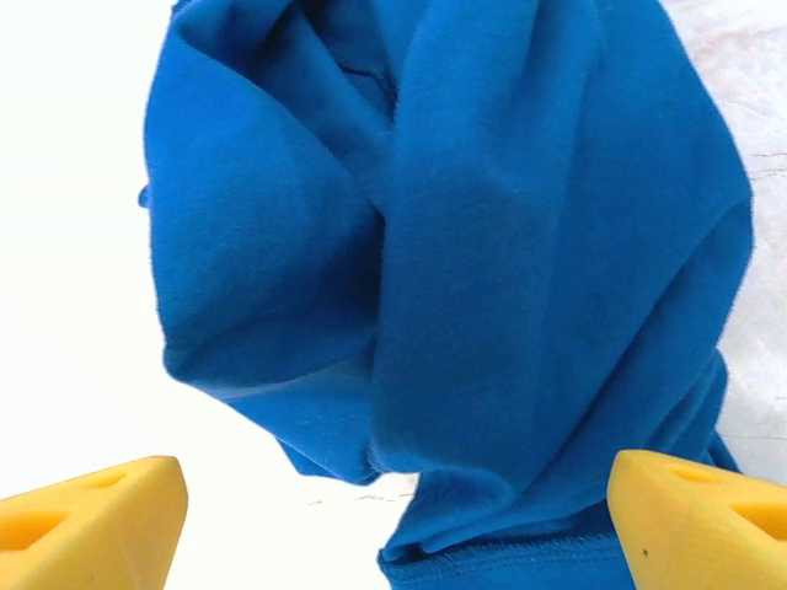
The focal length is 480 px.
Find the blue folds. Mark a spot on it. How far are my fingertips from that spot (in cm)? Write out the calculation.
Where the fingertips would meet: at (395, 478), depth: about 9.3 cm
Blue folds: at (492, 245), depth: about 10.6 cm
Ahead = object depth - fingertip depth = 10.6 - 9.3 = 1.3 cm
Right of the fingertips: about 2.1 cm
Down from the fingertips: about -4.6 cm
Total distance = sqrt(ahead^2 + right^2 + down^2) = sqrt(1.3^2 + 2.1^2 + (-4.6)^2) = 5.2 cm
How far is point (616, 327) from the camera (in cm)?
11.5
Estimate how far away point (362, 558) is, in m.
0.194
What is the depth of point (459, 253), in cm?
10.6
